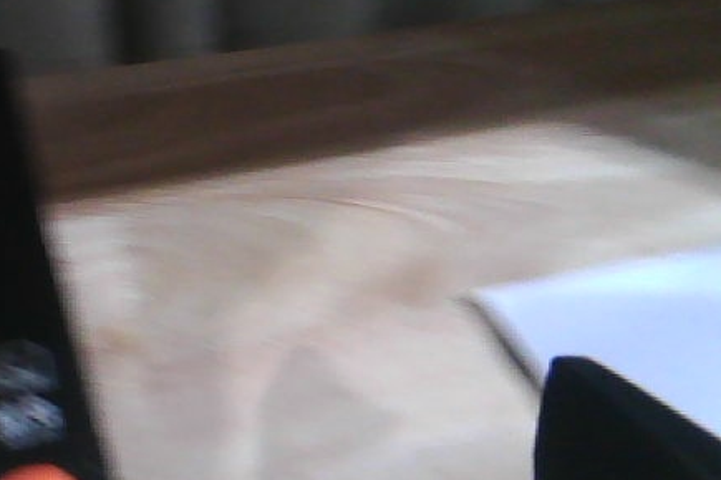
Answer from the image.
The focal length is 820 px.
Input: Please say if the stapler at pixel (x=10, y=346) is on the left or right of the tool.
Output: left
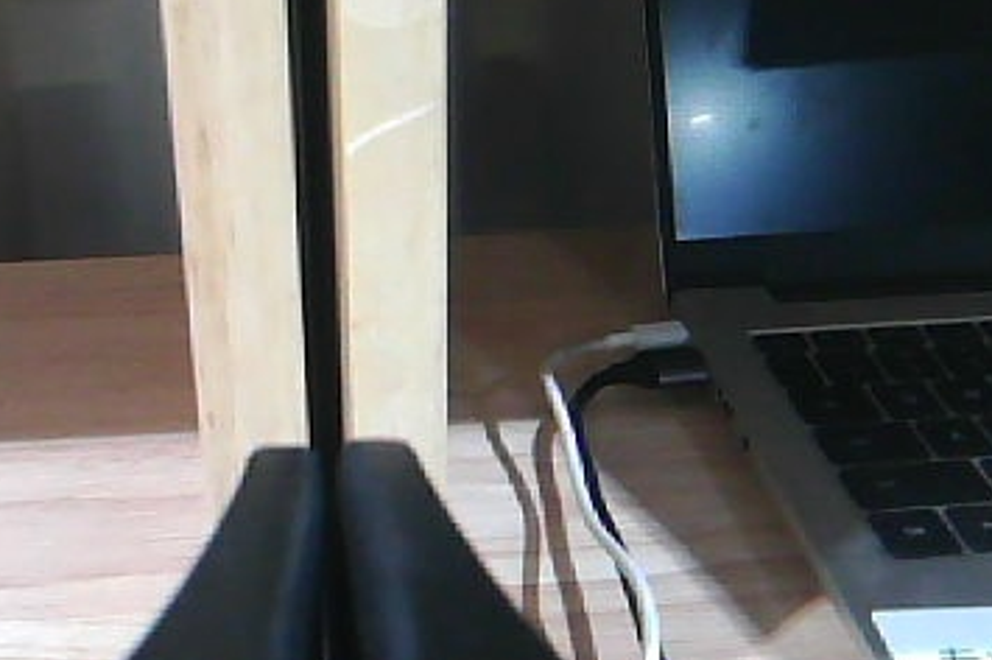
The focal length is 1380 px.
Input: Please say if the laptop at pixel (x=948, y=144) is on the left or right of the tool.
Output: right
